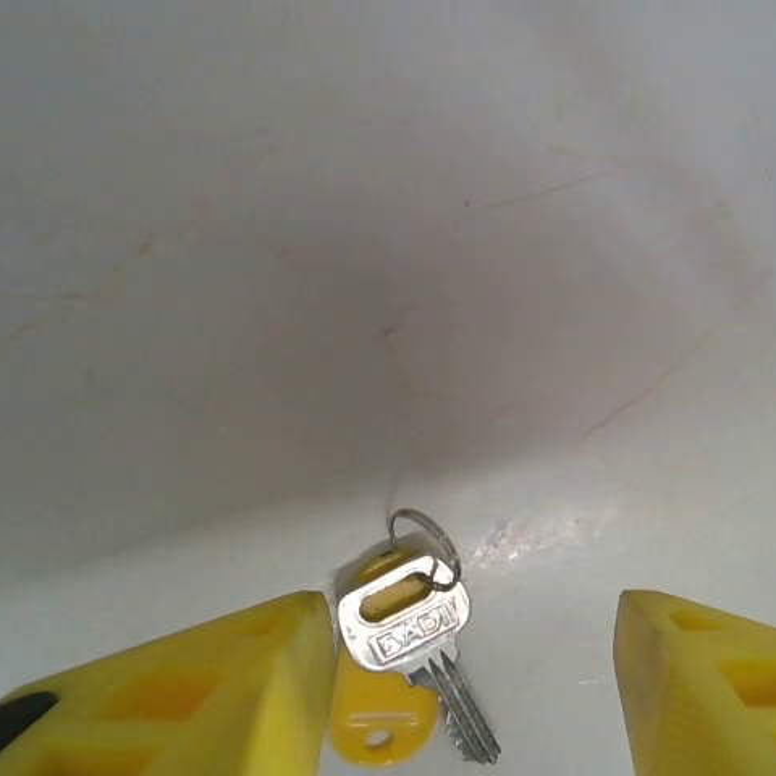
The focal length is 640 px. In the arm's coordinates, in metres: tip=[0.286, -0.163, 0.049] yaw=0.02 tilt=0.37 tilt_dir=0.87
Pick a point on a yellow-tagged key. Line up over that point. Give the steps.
Yellow-tagged key: pixel (382, 718)
Going straight down, the gripper lands at: (431, 537)
Error right in the image: about -0.011 m
Error up in the image: about -0.038 m
Image right, in the arm's axes = (cos(yaw), sin(yaw)) = (cos(0.02), sin(0.02)) = (1.000, 0.020)
Image up, in the arm's axes = (-sin(yaw), cos(yaw)) = (-0.020, 1.000)
Move = error right * image right + error up * image up = -0.011 * (1.000, 0.020) + (-0.038) * (-0.020, 1.000) = (-0.010, -0.038) m
Target = tip + move = (0.286, -0.163) + (-0.010, -0.038) = (0.276, -0.201) m
Distance to move = sqrt((-0.010)^2 + (-0.038)^2) = 0.039 m
Already lined up (within 0.02 m)? 0.039 >= 0.02, so no
